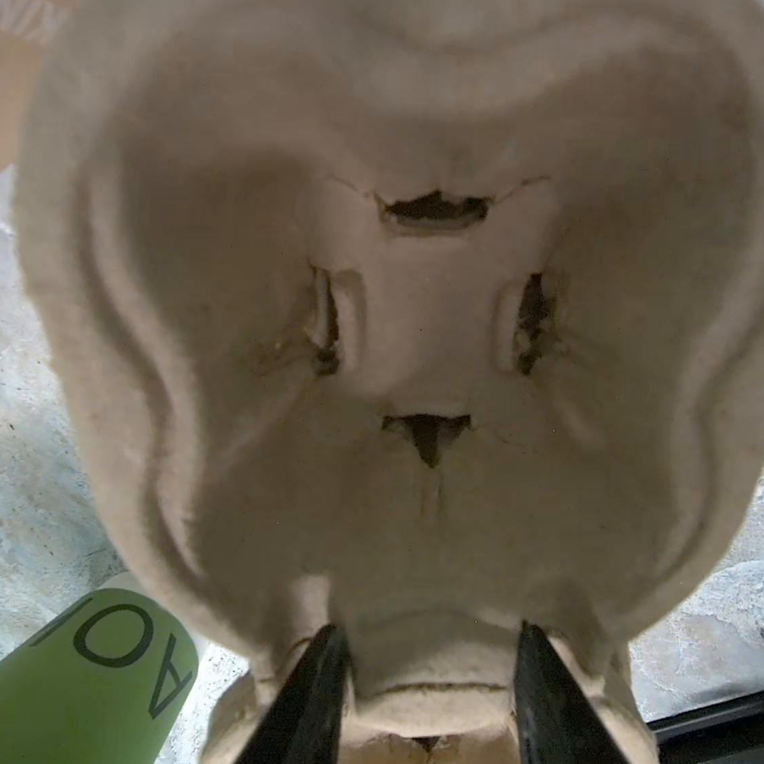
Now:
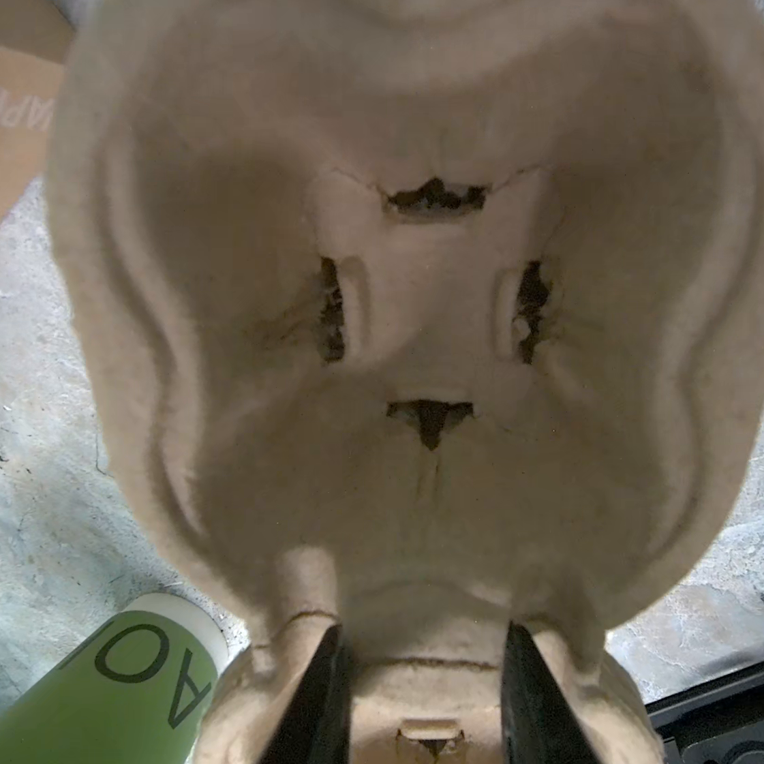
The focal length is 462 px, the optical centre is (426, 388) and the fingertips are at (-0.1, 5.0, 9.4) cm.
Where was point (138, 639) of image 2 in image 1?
[120, 620]
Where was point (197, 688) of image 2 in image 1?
[179, 676]
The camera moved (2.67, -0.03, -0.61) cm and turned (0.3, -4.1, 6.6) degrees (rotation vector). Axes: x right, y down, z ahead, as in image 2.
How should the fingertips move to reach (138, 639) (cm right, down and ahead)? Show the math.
Match in image 1: (120, 620)
Lens distortion: small
Corrected for the turn = (120, 620) rotated by (-0.3, 4.1, -6.6) degrees = (192, 644)
Shift in x = 192 − 138 = 54 px
Pixels from centre = 192 − 426 = -234 px
Depth = (focal length × move right − pixels from centre × move ahead) ÷ shift = (462 × 2.67 − (-234) × (-0.61)) ÷ 54 = (1233.54 − 142.74) ÷ 54 = 1090.8 ÷ 54 = 20.2 cm
Right of the camera ≈ -12.7 cm
Down from the camera ≈ 10.3 cm
From the fingertips = (right, down, depth) − fingertips = (-12.7, 10.3, 20.2) − (-0.1, 5.0, 9.4) = (-12.6, 5.3, 10.8) cm
Is that point where the fingertips would close? no
